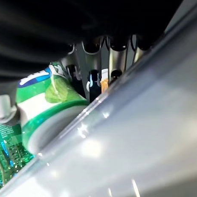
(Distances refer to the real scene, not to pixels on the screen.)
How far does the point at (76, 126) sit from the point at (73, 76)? 0.044 metres
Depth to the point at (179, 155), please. 0.102 metres
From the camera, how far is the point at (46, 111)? 0.091 metres
